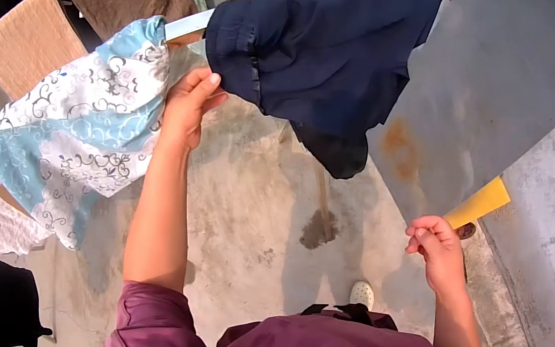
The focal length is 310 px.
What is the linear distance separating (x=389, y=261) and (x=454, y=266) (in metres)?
1.081

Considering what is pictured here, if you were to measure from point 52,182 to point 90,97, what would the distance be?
19.8cm

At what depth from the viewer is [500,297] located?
3.609ft

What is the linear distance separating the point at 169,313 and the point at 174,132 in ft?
0.728

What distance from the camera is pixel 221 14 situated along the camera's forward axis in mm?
325

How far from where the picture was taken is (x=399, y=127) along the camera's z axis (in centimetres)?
134.0

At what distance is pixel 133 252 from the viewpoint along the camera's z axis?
361 millimetres

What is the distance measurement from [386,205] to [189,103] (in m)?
1.270

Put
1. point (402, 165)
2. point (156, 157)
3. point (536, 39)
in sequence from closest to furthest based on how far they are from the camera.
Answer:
1. point (156, 157)
2. point (536, 39)
3. point (402, 165)

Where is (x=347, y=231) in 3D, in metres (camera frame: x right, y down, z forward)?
(0.324, 0.270, 1.394)

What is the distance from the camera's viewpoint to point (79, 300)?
4.384ft

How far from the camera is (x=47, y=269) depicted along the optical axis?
56.57 inches

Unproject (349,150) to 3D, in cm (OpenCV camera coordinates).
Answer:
(14.8, -4.8, 62.6)

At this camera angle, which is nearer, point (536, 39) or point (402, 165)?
point (536, 39)

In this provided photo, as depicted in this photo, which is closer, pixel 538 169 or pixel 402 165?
pixel 538 169

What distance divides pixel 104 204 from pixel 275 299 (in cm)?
113.8

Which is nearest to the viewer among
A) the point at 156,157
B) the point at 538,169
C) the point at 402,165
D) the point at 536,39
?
the point at 156,157

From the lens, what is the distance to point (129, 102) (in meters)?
0.333

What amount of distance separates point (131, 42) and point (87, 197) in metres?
0.342

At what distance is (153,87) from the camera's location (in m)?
0.336

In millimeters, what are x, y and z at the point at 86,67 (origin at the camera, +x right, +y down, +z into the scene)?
(-230, -126, 303)

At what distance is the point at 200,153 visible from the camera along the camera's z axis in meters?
1.640
